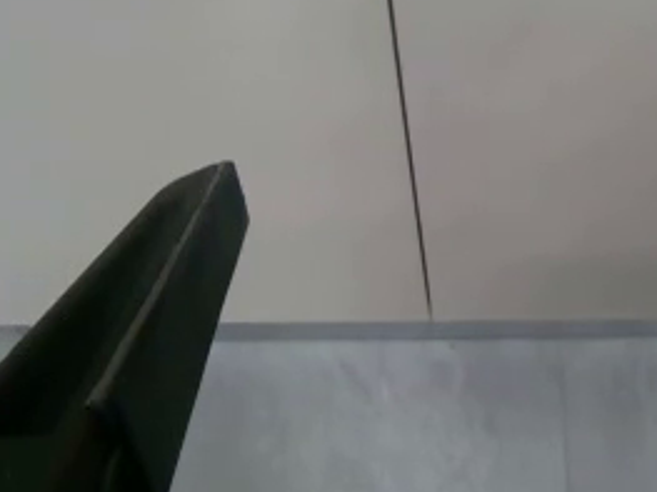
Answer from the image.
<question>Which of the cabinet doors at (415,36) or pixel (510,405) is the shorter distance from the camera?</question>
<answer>the cabinet doors at (415,36)</answer>
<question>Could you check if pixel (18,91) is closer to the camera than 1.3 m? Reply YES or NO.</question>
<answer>YES.</answer>
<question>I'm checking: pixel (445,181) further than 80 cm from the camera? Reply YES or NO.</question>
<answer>NO.</answer>
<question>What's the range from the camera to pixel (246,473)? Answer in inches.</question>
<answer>Around 32.3 in.</answer>
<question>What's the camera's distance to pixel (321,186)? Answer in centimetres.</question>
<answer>Around 59.3 cm.</answer>
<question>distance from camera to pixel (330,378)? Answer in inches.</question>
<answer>34.2 in, roughly.</answer>
